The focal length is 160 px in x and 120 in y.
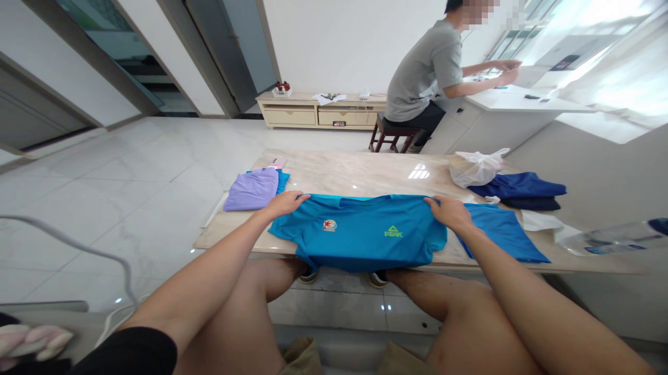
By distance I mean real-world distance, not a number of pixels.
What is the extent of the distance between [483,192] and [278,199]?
79.3 cm

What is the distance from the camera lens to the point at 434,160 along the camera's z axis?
0.893 metres

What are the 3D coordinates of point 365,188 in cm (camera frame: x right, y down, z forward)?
(14.6, 0.2, 69.0)

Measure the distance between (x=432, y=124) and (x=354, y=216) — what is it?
1.159 meters

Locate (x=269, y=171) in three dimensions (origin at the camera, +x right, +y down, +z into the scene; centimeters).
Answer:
(-26.9, -9.5, 70.7)

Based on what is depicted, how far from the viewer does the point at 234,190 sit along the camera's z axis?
0.639m

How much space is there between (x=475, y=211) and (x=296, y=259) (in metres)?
0.644

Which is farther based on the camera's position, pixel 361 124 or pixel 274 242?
pixel 361 124

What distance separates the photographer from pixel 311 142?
1911 millimetres

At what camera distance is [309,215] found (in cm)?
53.1

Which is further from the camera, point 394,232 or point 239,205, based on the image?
point 239,205

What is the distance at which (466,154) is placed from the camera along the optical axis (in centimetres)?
62.5

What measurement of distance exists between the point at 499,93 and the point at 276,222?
147.4 cm

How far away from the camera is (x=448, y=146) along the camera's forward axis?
1.052 meters

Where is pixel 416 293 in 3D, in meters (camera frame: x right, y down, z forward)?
(0.219, 0.360, 0.417)

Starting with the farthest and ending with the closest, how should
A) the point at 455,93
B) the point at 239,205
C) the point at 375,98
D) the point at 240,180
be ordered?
1. the point at 375,98
2. the point at 455,93
3. the point at 240,180
4. the point at 239,205

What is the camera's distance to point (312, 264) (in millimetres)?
531

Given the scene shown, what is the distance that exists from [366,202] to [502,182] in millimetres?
604

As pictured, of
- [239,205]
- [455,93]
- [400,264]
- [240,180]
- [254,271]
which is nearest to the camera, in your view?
[254,271]

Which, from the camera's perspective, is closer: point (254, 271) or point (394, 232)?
point (254, 271)

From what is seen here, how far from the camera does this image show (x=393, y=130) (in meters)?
1.331

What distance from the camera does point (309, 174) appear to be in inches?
30.18

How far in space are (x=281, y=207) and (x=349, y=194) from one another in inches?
12.99
